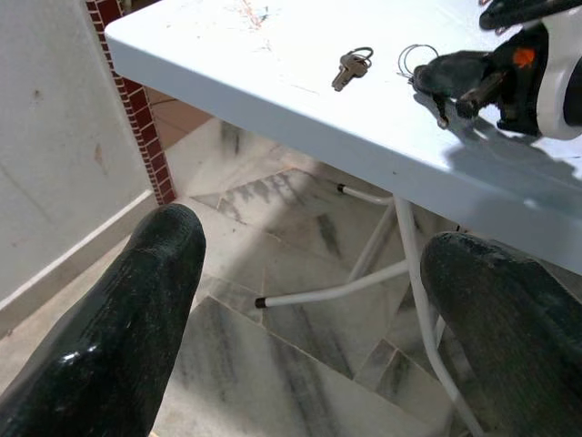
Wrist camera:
Query: depth of the spot at pixel (265, 371)
(in inches)
Result: 34.2 inches
Query: Which one is closer up, the spot at pixel (144, 150) or the spot at pixel (406, 251)?
Result: the spot at pixel (406, 251)
Query: How far does the camera sit from the spot at pixel (388, 163)? (in inches)
Result: 10.8 inches
